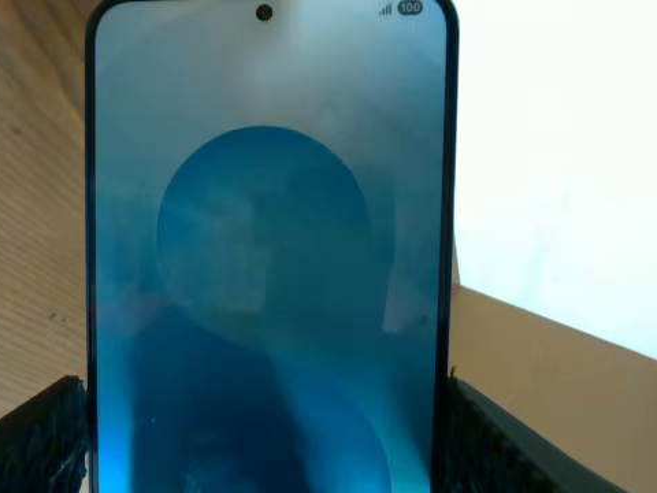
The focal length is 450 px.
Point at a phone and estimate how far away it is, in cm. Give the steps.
Position in the image: (270, 107)
Endpoints: (88, 246), (451, 246)
Apparent size = 451 - 88 = 363 px
Physical size ≈ 7.1 cm
Distance from the camera = focal length * physical size / apparent size = 450 * 7.1 / 363 = 8.8 cm
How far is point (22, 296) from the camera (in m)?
0.253
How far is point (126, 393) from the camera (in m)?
0.091
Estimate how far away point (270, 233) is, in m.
0.087
